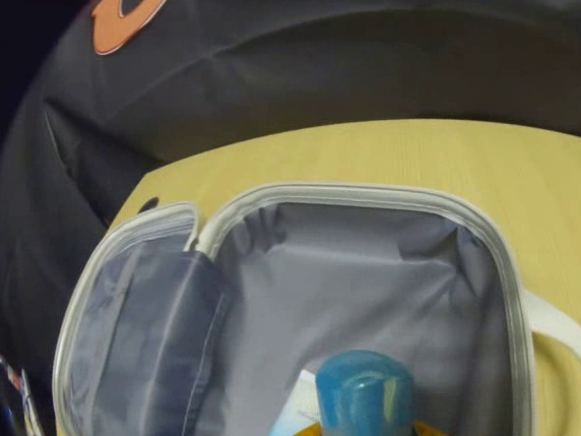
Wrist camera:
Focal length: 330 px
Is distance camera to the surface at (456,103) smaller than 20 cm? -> no
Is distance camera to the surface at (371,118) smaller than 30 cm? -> no
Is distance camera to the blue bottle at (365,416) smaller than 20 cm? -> yes
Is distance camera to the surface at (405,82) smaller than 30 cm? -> no
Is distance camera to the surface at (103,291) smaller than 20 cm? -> no
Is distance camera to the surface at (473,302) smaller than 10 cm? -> no
